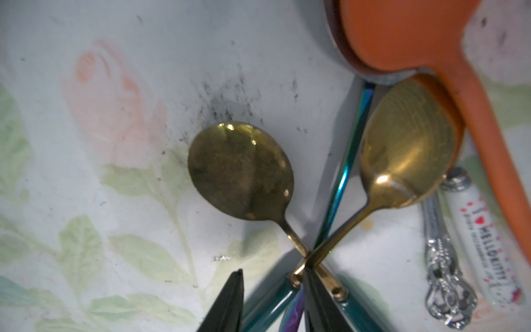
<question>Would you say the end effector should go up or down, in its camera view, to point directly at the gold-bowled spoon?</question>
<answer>up</answer>
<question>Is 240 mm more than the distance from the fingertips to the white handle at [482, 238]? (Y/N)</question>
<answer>Y</answer>
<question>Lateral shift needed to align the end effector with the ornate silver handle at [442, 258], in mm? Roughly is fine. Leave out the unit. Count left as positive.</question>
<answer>-91</answer>
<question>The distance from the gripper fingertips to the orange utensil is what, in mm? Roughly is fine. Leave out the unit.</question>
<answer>106</answer>
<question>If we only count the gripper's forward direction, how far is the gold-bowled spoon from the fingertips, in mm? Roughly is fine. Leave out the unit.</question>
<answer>8</answer>
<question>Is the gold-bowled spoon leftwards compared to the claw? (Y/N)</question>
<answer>Y</answer>
